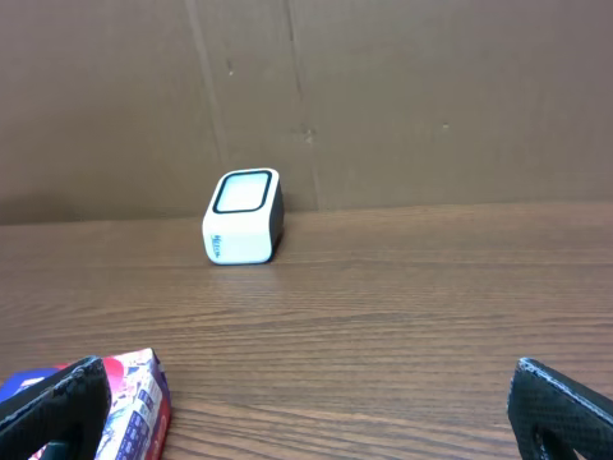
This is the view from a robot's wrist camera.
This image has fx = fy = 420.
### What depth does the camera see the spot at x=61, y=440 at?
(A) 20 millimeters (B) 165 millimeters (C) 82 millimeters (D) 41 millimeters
(C) 82 millimeters

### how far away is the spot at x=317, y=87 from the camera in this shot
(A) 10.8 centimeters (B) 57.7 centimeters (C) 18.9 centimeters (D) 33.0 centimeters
(B) 57.7 centimeters

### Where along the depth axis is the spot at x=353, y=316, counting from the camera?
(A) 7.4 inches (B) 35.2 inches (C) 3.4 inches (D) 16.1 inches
(D) 16.1 inches

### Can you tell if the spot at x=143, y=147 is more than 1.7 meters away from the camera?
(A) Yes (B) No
(B) No

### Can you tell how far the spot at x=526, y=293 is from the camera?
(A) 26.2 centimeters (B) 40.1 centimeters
(B) 40.1 centimeters

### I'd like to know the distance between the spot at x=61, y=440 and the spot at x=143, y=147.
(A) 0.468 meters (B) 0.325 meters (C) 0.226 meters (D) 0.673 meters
(D) 0.673 meters

